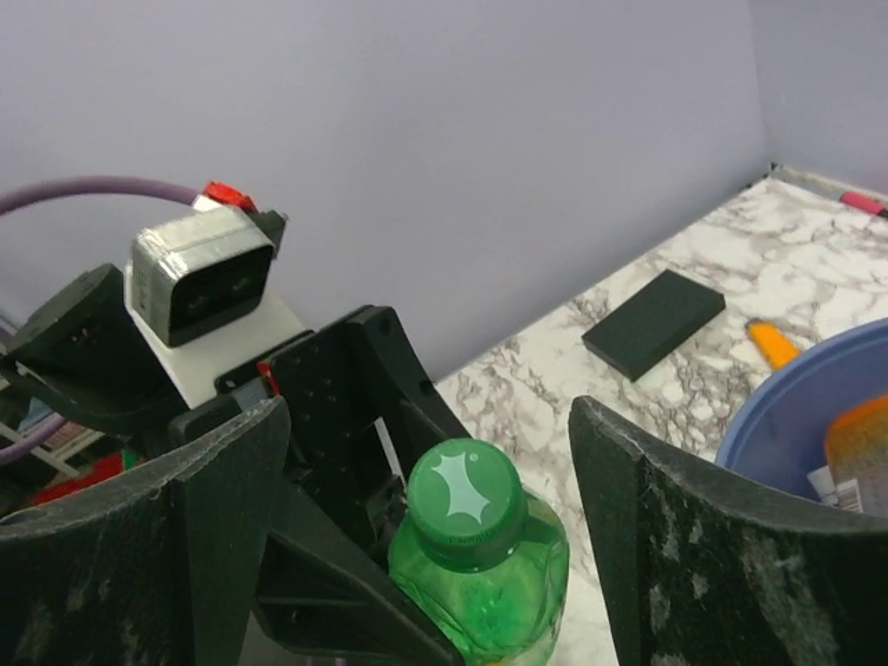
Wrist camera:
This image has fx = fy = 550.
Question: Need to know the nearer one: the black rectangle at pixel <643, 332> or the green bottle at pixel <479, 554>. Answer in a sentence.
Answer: The green bottle is closest.

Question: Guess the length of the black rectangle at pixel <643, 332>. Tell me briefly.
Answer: Somewhere around 0.163 metres.

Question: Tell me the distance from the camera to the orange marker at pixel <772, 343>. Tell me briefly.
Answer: Somewhere near 0.614 metres.

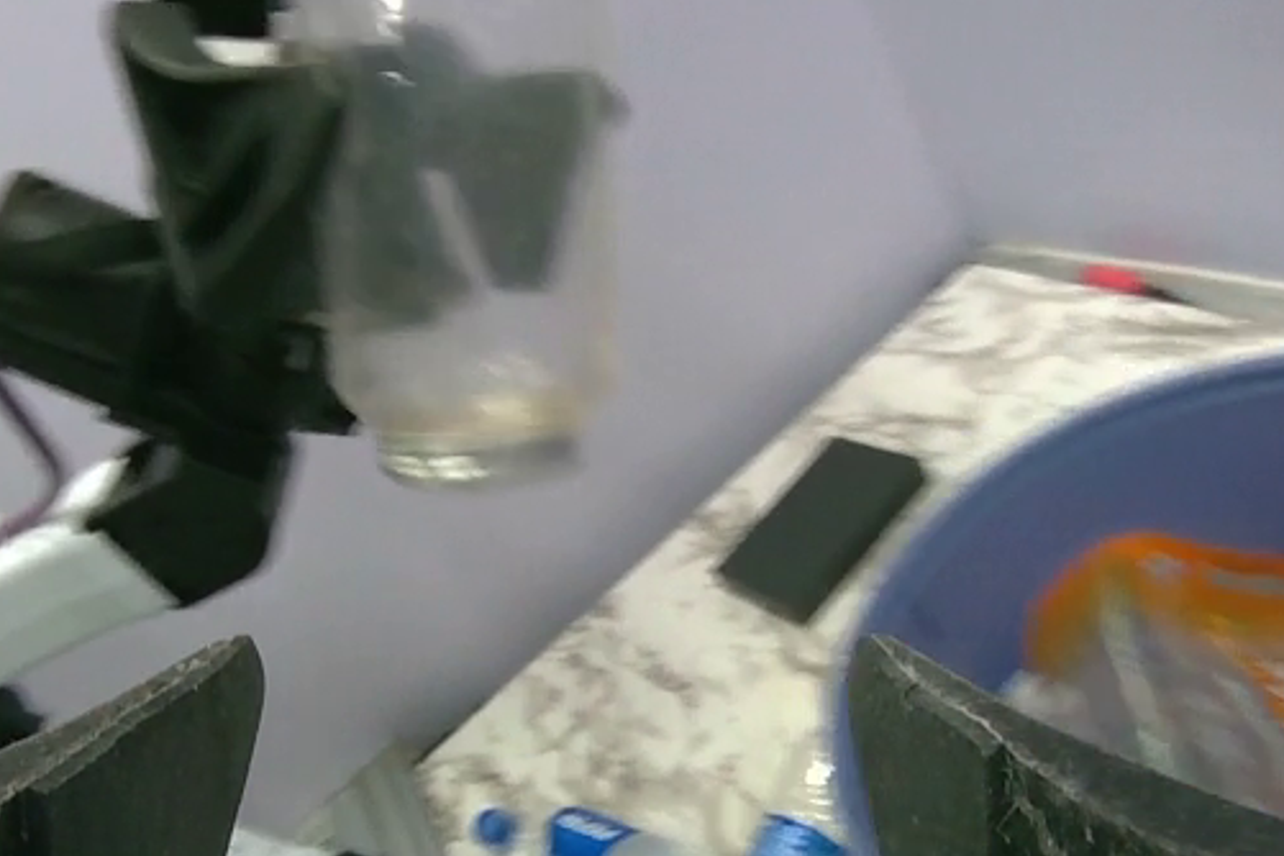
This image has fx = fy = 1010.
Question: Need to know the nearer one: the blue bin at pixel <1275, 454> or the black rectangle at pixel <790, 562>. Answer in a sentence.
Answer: The blue bin is closest.

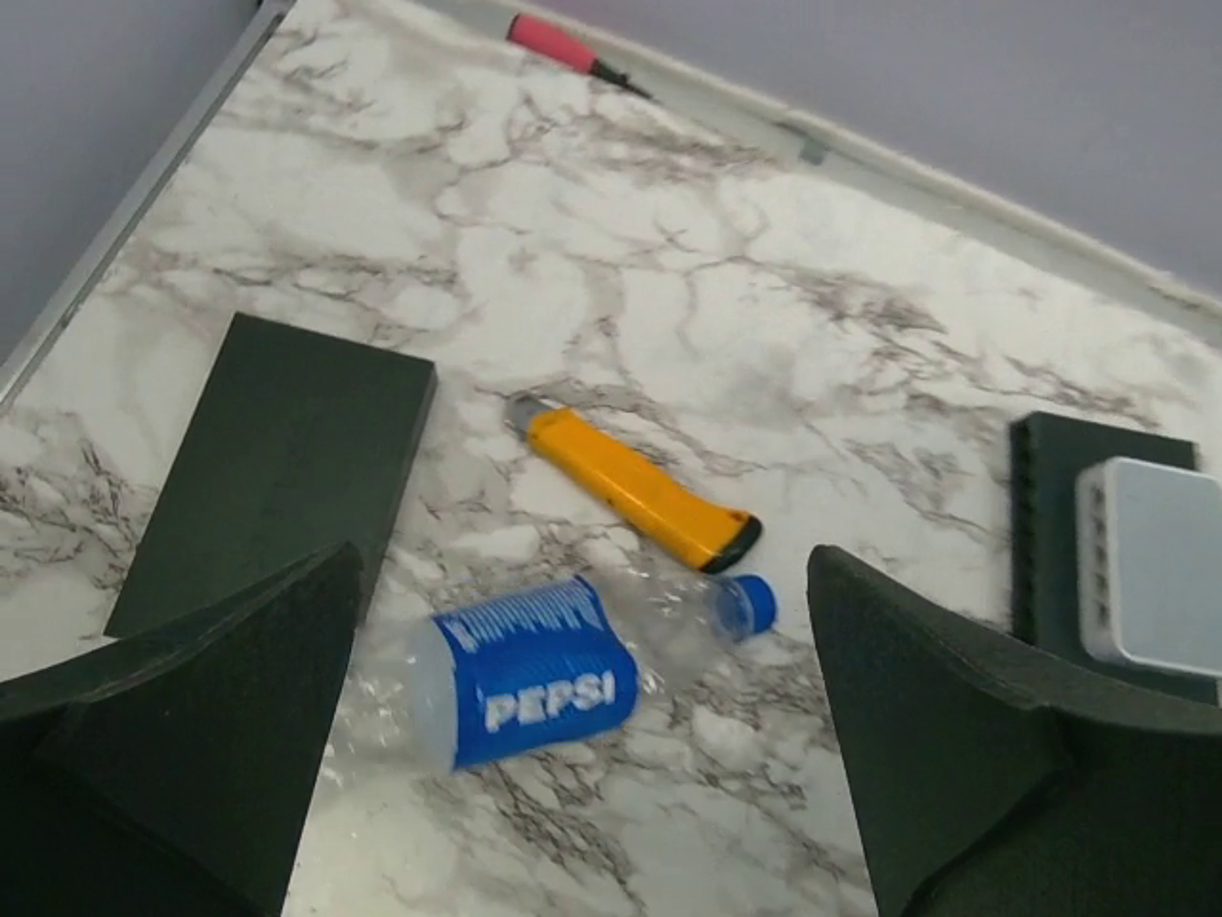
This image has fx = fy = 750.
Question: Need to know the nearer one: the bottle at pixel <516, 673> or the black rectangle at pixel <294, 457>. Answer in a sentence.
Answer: The bottle is closest.

